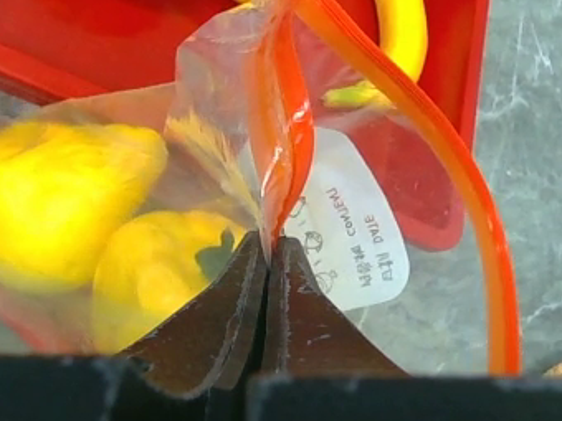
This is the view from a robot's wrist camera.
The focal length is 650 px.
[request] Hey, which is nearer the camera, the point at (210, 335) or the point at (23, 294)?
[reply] the point at (210, 335)
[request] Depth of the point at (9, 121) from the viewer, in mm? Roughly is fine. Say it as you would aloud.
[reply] three hundred sixty-two millimetres
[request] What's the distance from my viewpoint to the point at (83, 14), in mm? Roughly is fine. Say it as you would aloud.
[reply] three hundred eighty-eight millimetres
